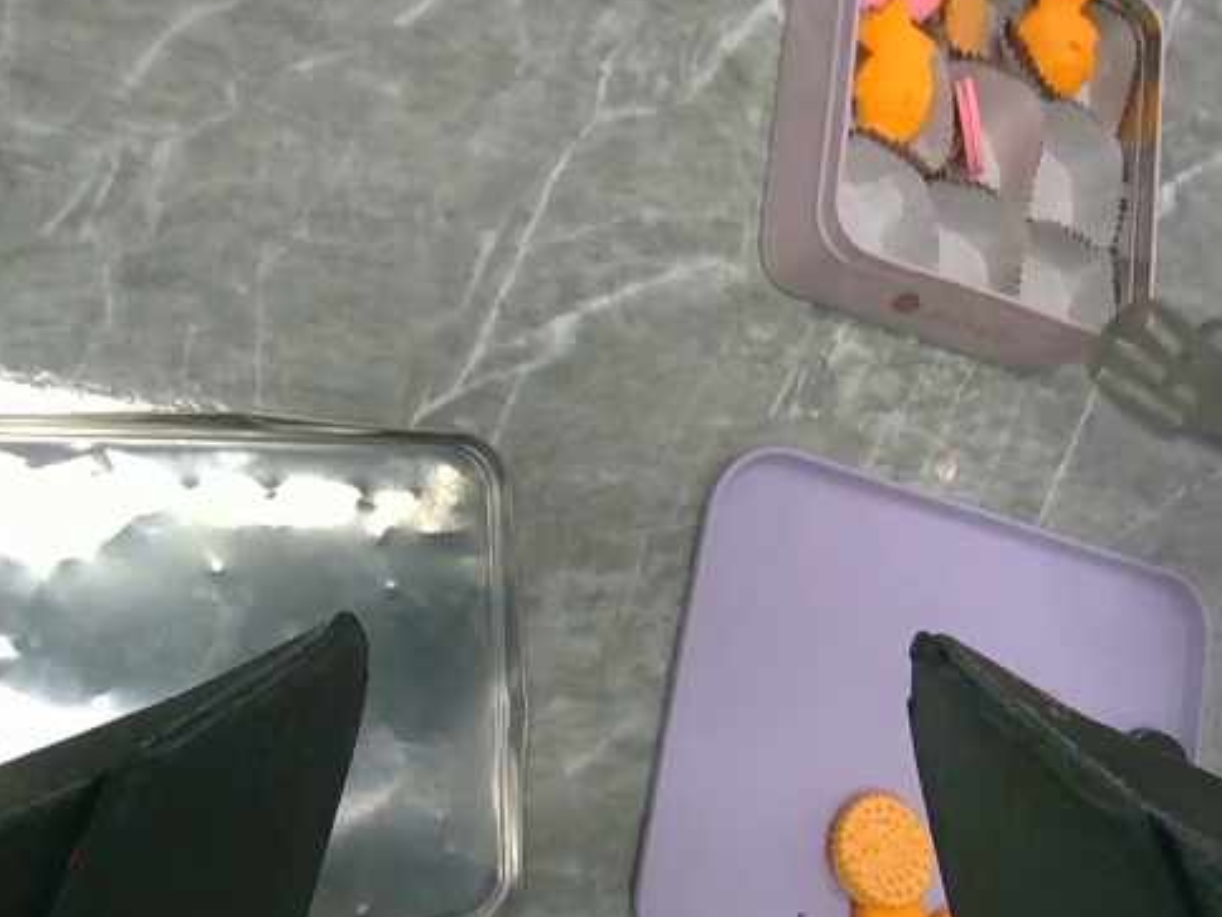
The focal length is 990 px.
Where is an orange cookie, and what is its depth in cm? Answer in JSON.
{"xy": [882, 852], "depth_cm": 41.6}
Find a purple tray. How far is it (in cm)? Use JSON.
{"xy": [824, 564], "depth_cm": 43.5}
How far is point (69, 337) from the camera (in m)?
0.319
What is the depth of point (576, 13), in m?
0.406
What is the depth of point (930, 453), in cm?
46.9
